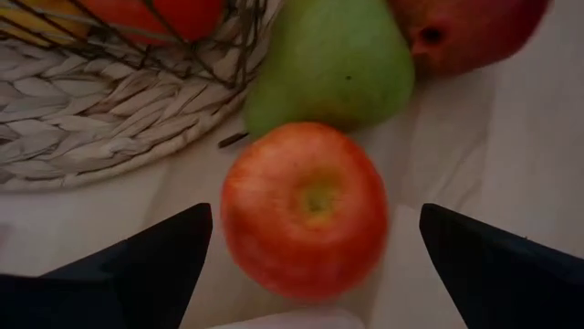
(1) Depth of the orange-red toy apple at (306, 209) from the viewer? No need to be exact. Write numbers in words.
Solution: eleven centimetres
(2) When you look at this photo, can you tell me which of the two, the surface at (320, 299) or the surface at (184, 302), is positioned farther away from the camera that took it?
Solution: the surface at (320, 299)
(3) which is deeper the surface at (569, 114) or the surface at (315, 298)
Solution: the surface at (569, 114)
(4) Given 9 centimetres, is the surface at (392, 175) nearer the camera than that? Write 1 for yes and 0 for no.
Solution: 0
